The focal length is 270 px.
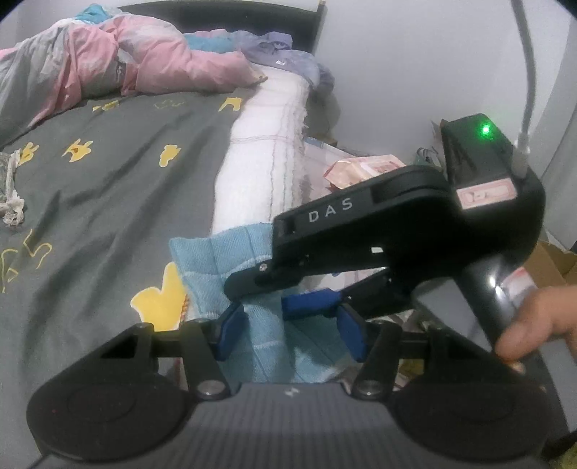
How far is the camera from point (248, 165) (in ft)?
0.938

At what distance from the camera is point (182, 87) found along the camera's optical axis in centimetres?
52.3

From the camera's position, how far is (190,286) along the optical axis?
0.458ft

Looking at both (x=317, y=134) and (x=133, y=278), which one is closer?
(x=133, y=278)

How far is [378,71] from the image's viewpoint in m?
1.357

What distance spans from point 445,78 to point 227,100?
160.7 centimetres

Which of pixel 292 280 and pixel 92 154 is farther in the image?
pixel 92 154

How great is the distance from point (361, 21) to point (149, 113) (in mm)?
1479

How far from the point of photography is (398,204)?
0.079m

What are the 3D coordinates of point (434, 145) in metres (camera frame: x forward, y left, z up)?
(1.579, -0.994, 0.684)

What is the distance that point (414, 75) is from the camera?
132.8 cm

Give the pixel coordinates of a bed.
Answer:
(108, 188)

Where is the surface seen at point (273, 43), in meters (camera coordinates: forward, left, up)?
(1.160, 0.096, 1.101)

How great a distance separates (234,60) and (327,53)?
110.6 centimetres

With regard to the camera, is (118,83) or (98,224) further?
(118,83)

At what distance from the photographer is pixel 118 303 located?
5.53 inches

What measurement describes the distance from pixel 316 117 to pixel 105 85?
4.576 feet

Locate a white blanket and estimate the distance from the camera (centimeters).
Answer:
[267,152], 31.4 centimeters

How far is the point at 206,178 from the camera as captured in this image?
258 millimetres
